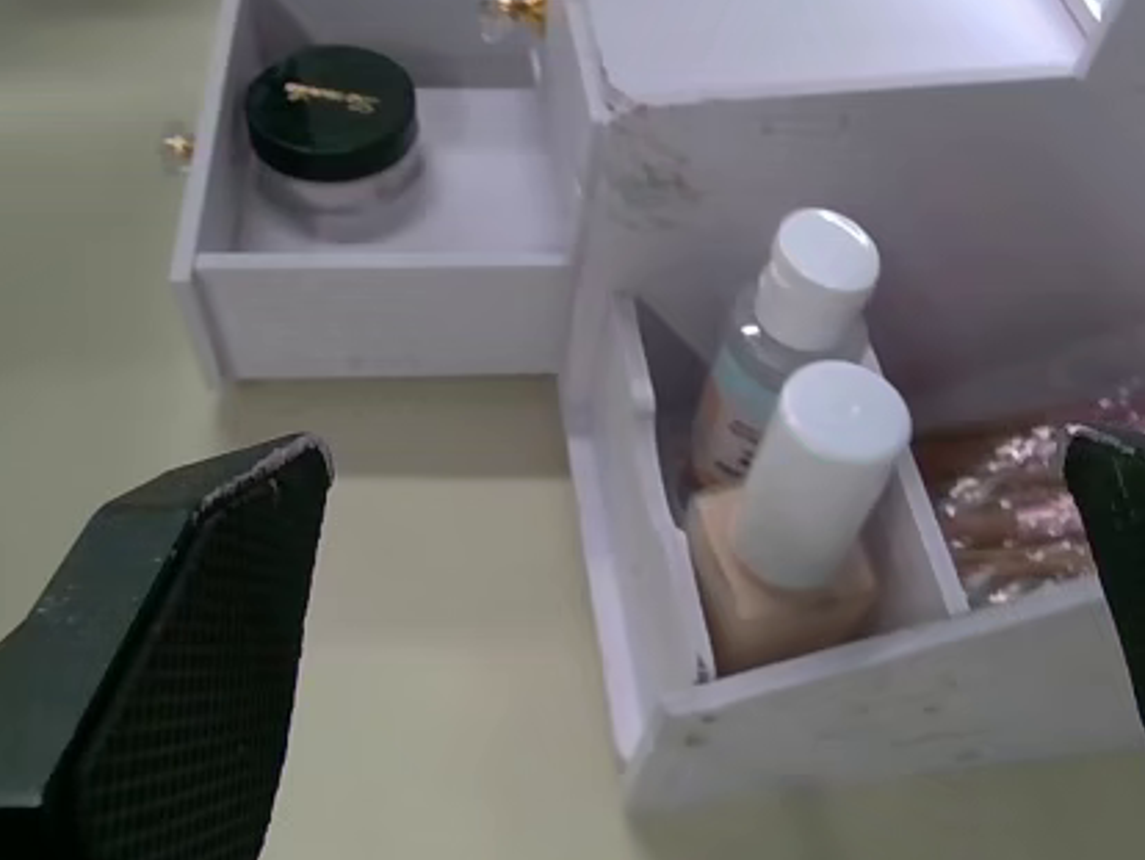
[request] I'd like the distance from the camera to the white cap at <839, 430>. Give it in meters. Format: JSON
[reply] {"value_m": 0.191}
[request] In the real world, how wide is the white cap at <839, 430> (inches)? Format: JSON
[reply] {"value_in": 0.9}
